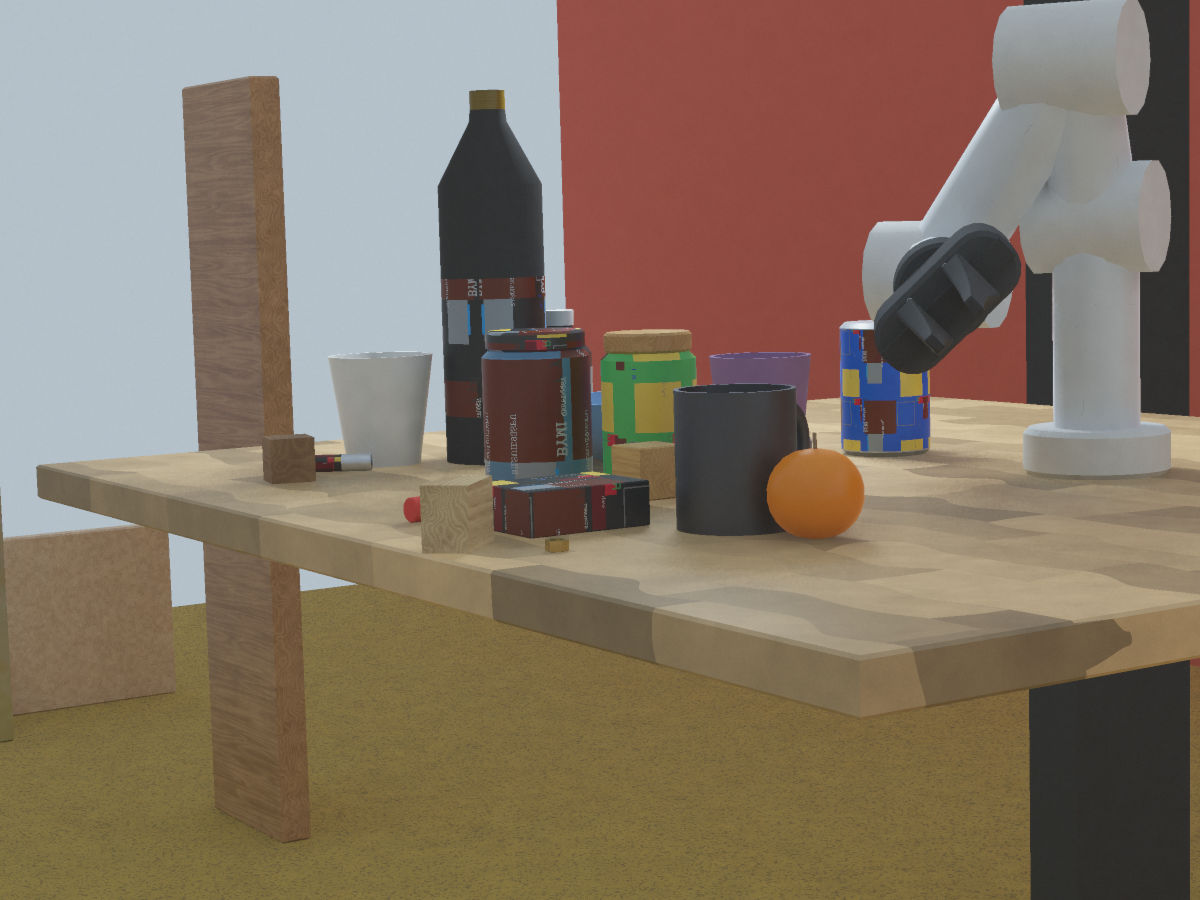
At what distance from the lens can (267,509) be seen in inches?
62.73

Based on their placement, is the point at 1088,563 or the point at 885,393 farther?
the point at 885,393

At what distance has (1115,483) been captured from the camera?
5.273 feet

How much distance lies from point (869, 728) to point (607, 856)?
1.03m

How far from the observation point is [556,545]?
1.34m

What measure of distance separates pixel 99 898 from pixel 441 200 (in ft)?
6.68

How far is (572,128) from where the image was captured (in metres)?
6.96

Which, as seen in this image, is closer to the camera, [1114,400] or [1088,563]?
[1088,563]

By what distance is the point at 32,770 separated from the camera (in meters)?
4.40

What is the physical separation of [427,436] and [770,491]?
2.632 ft

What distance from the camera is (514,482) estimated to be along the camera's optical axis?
145.7cm

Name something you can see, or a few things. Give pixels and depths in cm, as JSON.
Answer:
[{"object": "block", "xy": [456, 514], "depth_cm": 134.9}, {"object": "box", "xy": [569, 504], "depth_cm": 142.0}]

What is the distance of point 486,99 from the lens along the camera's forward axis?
184.5 cm

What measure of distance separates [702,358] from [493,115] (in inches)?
184.41

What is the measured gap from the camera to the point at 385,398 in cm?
184.1

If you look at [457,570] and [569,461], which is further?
[569,461]

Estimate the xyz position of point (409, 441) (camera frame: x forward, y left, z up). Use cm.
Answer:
(185.9, 16.0, 0.7)

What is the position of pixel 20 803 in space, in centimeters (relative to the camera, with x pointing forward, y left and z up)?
(414.7, 108.4, -66.1)
